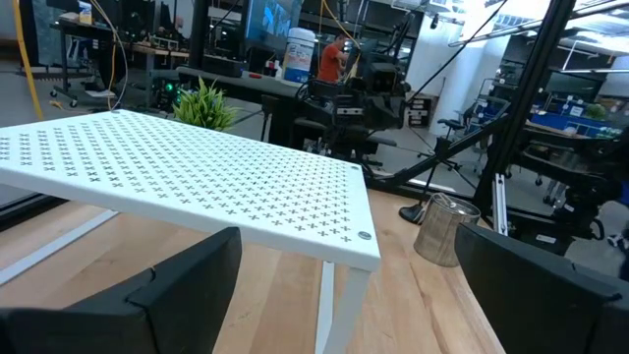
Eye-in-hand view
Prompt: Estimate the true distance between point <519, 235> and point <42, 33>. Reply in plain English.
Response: The actual distance between point <519, 235> and point <42, 33> is close to 5780 millimeters.

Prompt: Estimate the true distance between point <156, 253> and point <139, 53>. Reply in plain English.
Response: The actual distance between point <156, 253> and point <139, 53> is close to 5280 millimeters.

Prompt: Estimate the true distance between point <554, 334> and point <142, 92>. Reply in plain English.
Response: The actual distance between point <554, 334> and point <142, 92> is close to 5511 millimeters.

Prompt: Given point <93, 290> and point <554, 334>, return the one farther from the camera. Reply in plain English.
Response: Looking at point <93, 290> and point <554, 334>, the one further back is point <93, 290>.

